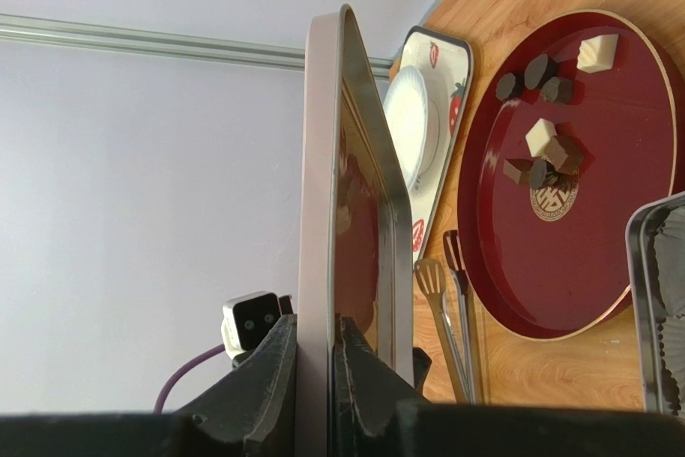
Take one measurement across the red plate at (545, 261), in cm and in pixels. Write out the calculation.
Physical size ≈ 29.0 cm
Opposite edges: (493, 316), (642, 33)
Size in pixels = √((642 − 493)² + (316 − 33)²) = 320 px
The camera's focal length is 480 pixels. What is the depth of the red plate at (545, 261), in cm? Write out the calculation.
Distance from the camera = focal length × physical size ÷ size in pixels = 480 × 29.0 ÷ 320 = 43.5 cm
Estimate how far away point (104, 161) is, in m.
0.886
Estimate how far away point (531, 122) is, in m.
0.506
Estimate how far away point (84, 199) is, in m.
0.873
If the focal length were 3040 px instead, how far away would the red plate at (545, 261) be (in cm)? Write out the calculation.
Distance from the camera = focal length × physical size ÷ size in pixels = 3040 × 29.0 ÷ 320 = 275.5 cm
